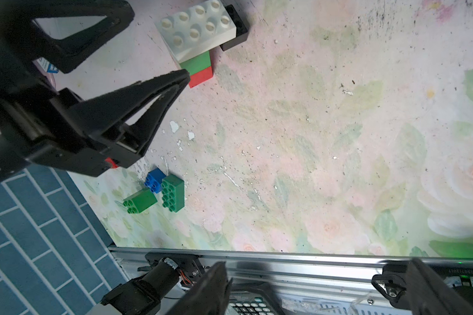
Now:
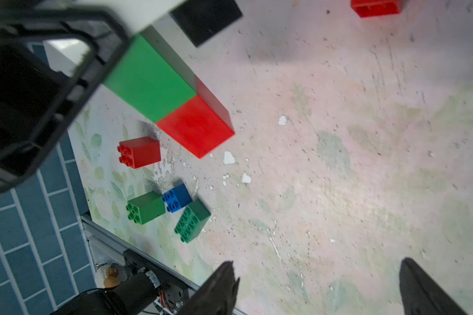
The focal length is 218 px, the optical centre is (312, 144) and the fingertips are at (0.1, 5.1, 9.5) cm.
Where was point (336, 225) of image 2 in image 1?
[255, 133]
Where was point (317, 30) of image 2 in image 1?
out of view
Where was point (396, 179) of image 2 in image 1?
[268, 73]
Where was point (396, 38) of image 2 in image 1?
out of view
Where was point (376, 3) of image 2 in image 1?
out of view
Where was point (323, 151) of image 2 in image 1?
[222, 81]
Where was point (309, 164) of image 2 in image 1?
[219, 97]
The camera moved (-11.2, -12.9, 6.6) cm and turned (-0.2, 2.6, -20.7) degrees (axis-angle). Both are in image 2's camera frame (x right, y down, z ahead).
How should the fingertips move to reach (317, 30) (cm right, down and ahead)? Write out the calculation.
Same point in image 1: out of view, so can't triangulate
Estimated depth ≈ 20.0 cm
Right of the camera ≈ 0.5 cm
Down from the camera ≈ -9.7 cm
Offset = (right, down, depth) - fingertips = (0.5, -9.7, 20.0) - (0.1, 5.1, 9.5) = (0.4, -14.8, 10.5) cm
Between the fingers? no
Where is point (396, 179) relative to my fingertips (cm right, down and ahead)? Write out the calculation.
Same point in image 1: (268, 73)
Lens distortion: small, but non-square pixels can throw off triangulation
Estimated depth ≈ 20.1 cm
Right of the camera ≈ 7.7 cm
Down from the camera ≈ 3.0 cm
Offset = (right, down, depth) - fingertips = (7.7, 3.0, 20.1) - (0.1, 5.1, 9.5) = (7.6, -2.1, 10.6) cm
Between the fingers? no
